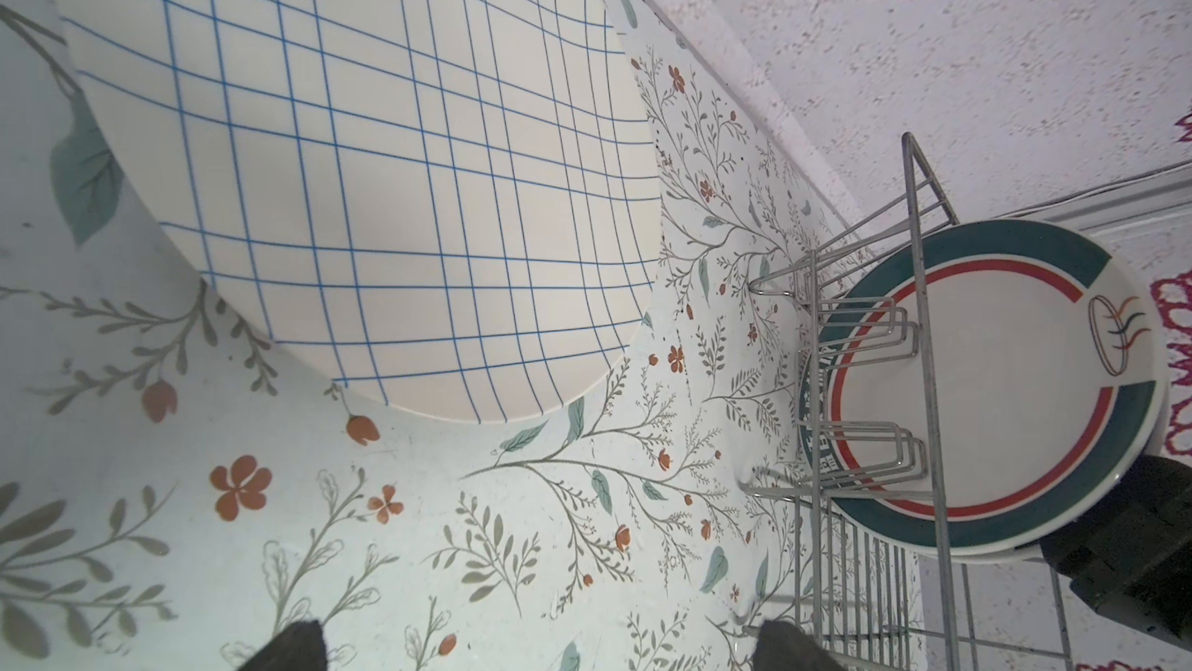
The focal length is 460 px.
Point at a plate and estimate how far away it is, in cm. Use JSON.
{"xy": [379, 141], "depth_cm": 17.3}
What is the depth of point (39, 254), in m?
0.116
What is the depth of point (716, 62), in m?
0.373
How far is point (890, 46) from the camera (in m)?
0.385
